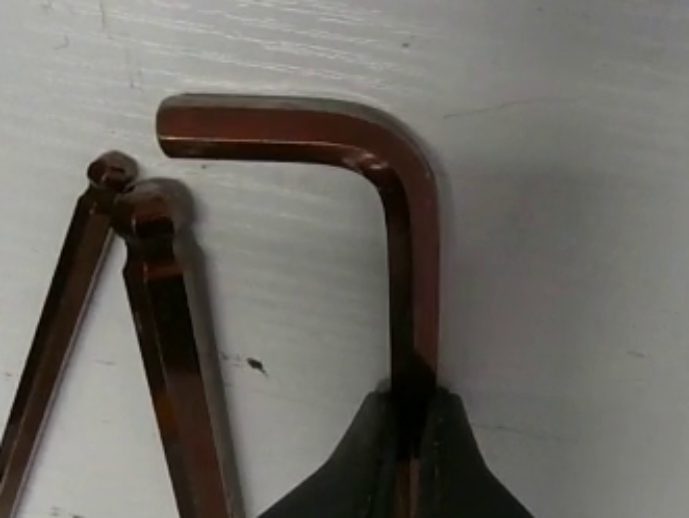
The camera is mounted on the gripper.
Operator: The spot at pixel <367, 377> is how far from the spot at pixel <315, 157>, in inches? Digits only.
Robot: 1.7
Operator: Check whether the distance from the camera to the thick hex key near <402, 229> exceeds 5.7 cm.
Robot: Yes.
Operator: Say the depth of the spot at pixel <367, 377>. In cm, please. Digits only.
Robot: 14.6
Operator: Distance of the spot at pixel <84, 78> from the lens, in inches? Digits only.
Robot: 5.0
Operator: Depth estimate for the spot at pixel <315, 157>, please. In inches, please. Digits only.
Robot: 4.9
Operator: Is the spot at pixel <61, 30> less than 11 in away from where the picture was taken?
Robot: Yes.
